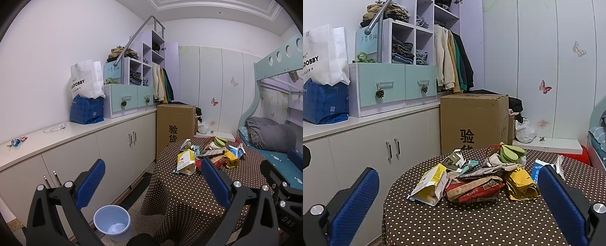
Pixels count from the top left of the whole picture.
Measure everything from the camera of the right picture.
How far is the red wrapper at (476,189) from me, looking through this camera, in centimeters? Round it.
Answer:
About 36 cm.
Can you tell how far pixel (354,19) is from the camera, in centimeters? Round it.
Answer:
It's roughly 119 cm from the lens.
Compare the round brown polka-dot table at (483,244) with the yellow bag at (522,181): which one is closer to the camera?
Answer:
That's the round brown polka-dot table.
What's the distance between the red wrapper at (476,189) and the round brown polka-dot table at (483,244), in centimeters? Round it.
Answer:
My estimate is 11 cm.
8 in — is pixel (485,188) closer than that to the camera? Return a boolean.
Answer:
False
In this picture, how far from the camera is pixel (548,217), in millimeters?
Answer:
316 mm from the camera.
